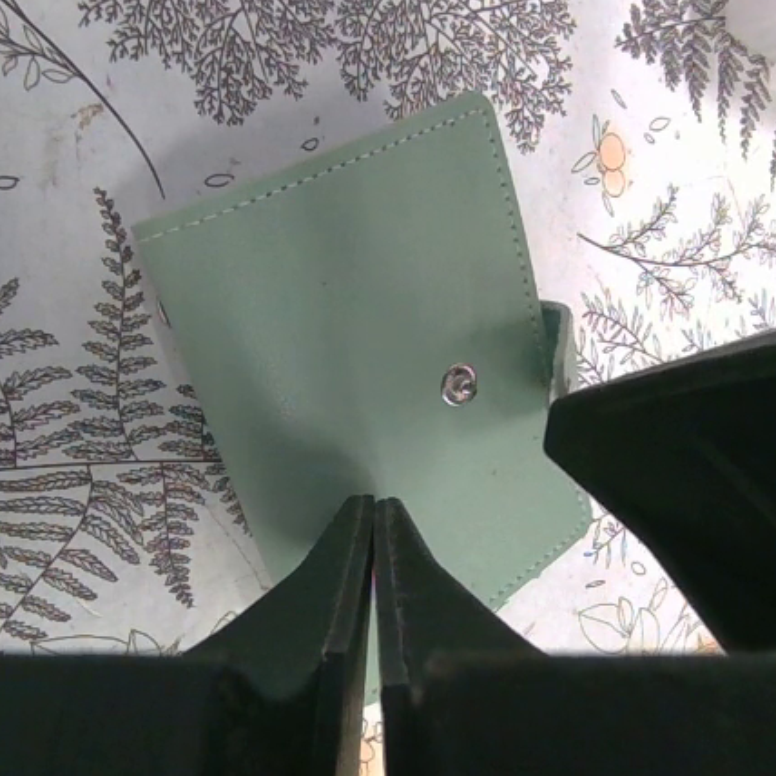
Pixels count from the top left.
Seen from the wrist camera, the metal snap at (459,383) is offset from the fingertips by 0.7 inches right.
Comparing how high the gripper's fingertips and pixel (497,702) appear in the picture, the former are higher.
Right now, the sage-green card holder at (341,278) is 1.8 inches from the gripper tips.
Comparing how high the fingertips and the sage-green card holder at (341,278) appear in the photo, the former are lower.
